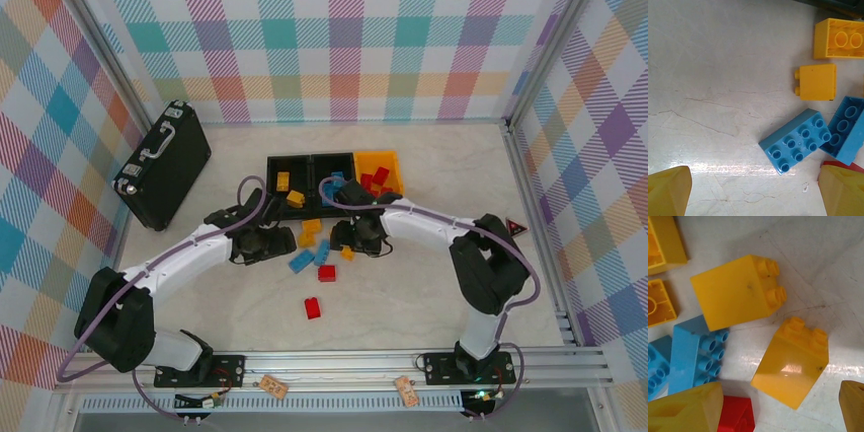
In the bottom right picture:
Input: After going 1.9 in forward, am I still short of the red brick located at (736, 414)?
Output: nope
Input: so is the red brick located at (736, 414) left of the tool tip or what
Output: yep
